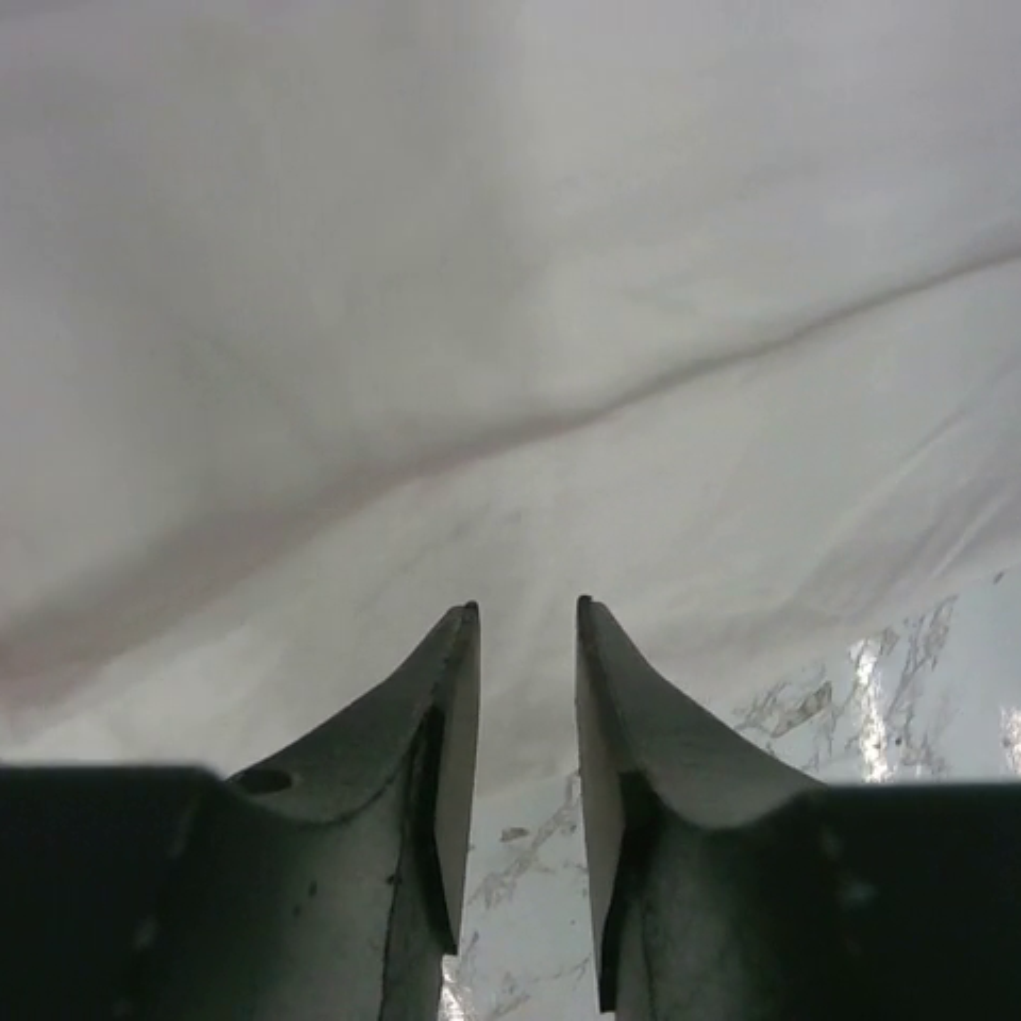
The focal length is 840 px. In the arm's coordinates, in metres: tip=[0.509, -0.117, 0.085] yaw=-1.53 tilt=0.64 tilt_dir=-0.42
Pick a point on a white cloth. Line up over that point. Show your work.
White cloth: at (277, 330)
Going straight down, the gripper lands at: (440, 505)
Error right in the picture: about -0.036 m
Error up in the picture: about 0.046 m
Picture right, in the arm's axes = (cos(yaw), sin(yaw)) = (cos(-1.53), sin(-1.53)) = (0.041, -0.999)
Picture up, in the arm's axes = (-sin(yaw), cos(yaw)) = (0.999, 0.041)
Move = error right * picture right + error up * picture up = -0.036 * (0.041, -0.999) + 0.046 * (0.999, 0.041) = (0.044, 0.038) m
Goal = tip + move = (0.509, -0.117) + (0.044, 0.038) = (0.553, -0.079) m
Distance to move = sqrt(0.044^2 + 0.038^2) = 0.058 m
Lined up before the move (within 0.02 m)? 0.058 >= 0.02, so no
